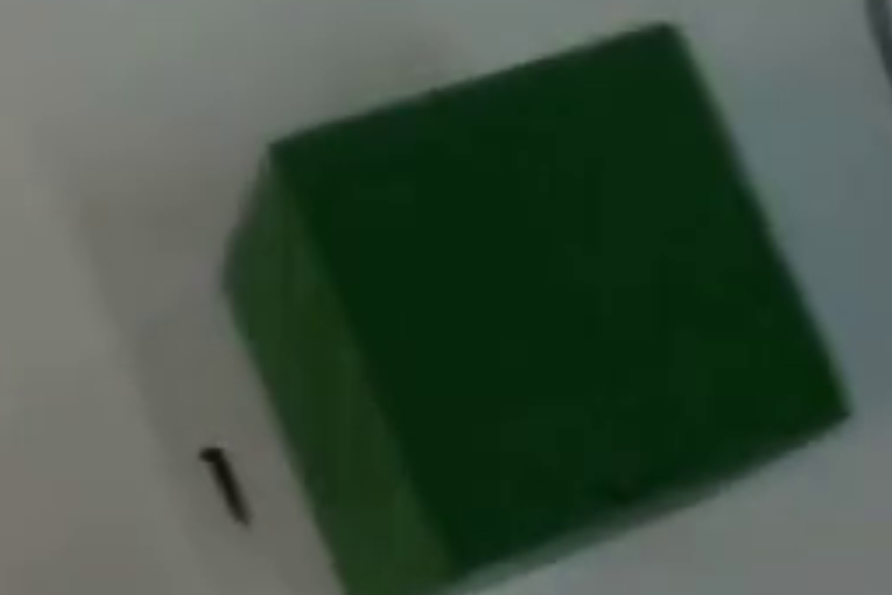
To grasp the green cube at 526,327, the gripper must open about 6 cm.
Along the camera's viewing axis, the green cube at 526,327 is 23 cm out.
